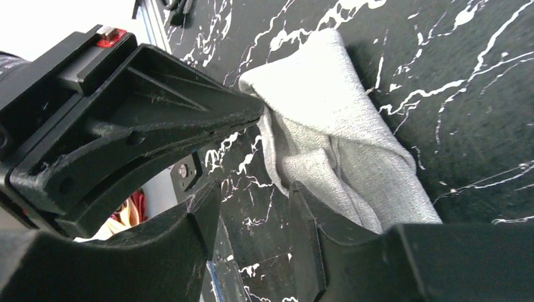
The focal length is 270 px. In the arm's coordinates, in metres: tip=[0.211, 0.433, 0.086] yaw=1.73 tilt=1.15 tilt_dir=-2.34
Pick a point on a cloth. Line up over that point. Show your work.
Cloth: pixel (332, 148)
Where the gripper would land: (331, 175)
Offset right in the picture ≈ 0.016 m
Offset up in the picture ≈ 0.021 m
Picture right, in the arm's axes = (cos(yaw), sin(yaw)) = (cos(1.73), sin(1.73)) = (-0.159, 0.987)
Picture up, in the arm's axes = (-sin(yaw), cos(yaw)) = (-0.987, -0.159)
Move = offset right × picture right + offset up × picture up = 0.016 × (-0.159, 0.987) + 0.021 × (-0.987, -0.159) = (-0.023, 0.012) m
Goal = tip + move = (0.211, 0.433) + (-0.023, 0.012) = (0.188, 0.445) m
Length of the move = √((-0.023)² + 0.012²) = 0.026 m
Lined up before the move (within 0.02 m)? 0.026 ≥ 0.02, so no
